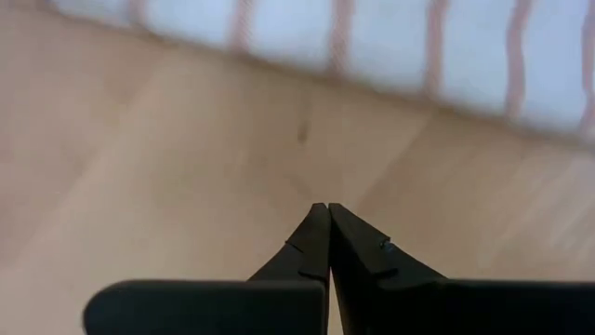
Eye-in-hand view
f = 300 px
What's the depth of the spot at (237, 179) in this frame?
Roughly 0.12m.
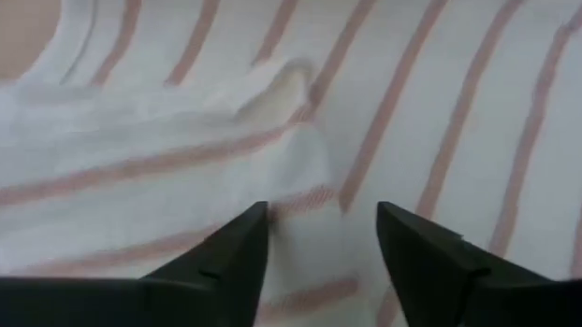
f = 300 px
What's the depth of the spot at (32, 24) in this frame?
Roughly 0.16m.
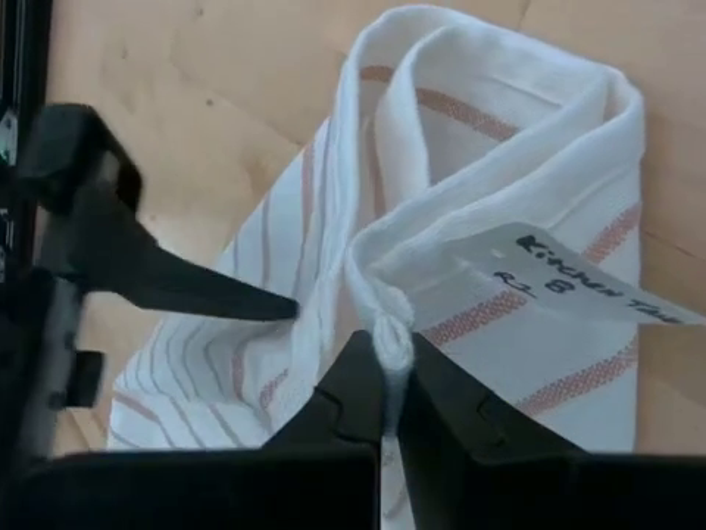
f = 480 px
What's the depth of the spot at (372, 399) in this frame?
Roughly 0.07m.
